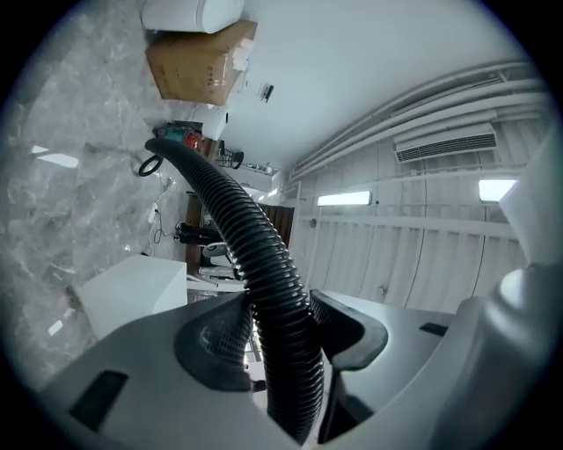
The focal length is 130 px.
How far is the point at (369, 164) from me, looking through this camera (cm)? Measured from the camera, the point at (369, 164) is 193.3 cm away.
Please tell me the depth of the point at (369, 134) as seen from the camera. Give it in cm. Measured from the camera, the point at (369, 134) is 158.6 cm away.
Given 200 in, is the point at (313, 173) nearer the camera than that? yes
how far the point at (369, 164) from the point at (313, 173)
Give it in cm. A straight line from the point at (369, 164) to the point at (313, 173) would be 165.1 cm long.
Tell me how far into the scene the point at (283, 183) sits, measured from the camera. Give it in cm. Measured from the camera, the point at (283, 183) is 489.9 cm away.
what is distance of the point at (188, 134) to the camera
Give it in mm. The distance from the camera to the point at (188, 134) is 1025 mm.
